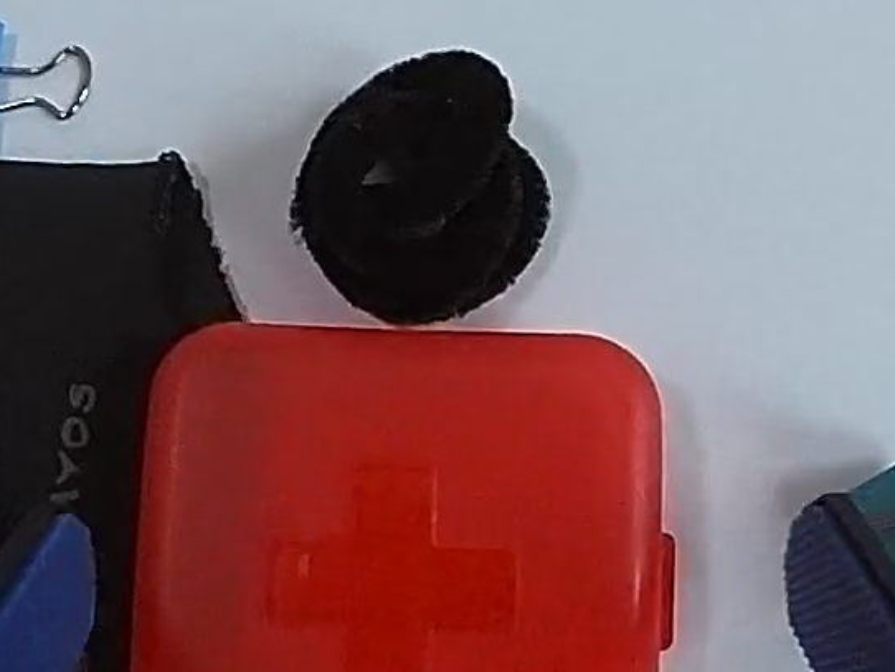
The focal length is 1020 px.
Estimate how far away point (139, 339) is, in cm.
13.5
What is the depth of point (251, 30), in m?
0.159
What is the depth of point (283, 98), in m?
0.154
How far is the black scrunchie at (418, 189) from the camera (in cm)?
13.8
